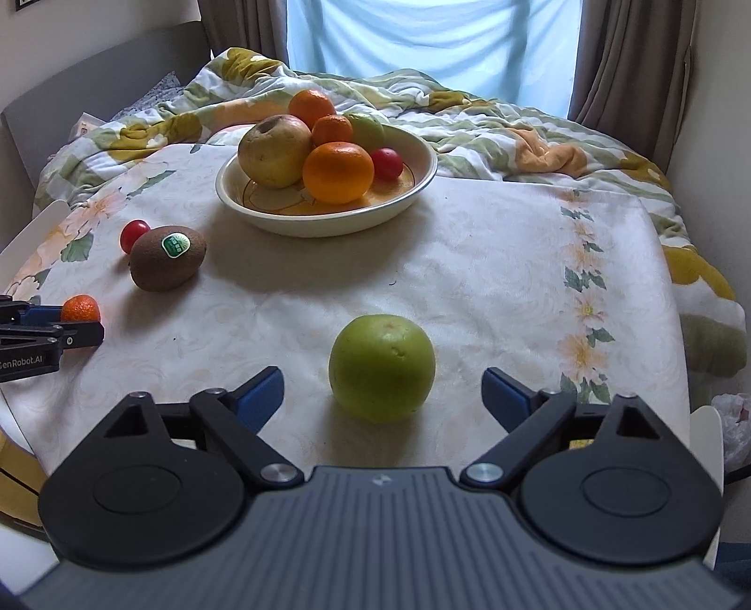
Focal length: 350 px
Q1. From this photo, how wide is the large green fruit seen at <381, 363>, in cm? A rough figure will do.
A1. 5 centimeters.

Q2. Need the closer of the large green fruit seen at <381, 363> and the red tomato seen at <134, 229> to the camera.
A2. The large green fruit.

